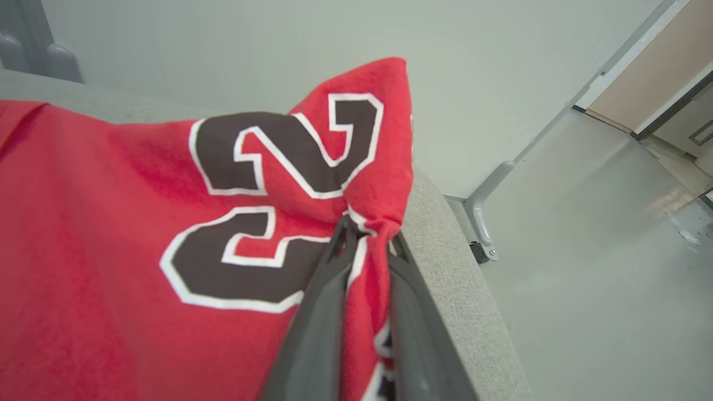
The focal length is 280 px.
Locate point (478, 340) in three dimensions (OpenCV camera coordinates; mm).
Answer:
(91, 104, 201)

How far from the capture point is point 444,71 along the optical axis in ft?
1.711

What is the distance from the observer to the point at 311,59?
0.481 meters

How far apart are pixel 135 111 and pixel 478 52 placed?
533 millimetres

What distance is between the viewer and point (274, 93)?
519mm

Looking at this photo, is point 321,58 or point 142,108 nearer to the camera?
point 142,108

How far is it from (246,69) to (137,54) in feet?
0.574

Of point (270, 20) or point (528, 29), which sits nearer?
point (270, 20)

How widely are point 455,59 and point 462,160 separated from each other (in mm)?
266

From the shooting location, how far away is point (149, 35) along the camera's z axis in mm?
427

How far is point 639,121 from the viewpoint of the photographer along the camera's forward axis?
2845 millimetres

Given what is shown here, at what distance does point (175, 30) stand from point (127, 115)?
293 millimetres

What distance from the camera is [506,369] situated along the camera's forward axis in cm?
19.8

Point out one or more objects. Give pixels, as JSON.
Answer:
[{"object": "garment", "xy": [111, 233]}]

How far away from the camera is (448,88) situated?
0.549m

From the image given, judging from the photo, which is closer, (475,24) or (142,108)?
(142,108)

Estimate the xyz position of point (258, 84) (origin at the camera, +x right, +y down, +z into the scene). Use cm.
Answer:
(-18.0, -21.0, 50.5)

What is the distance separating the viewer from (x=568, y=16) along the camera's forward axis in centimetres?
46.6
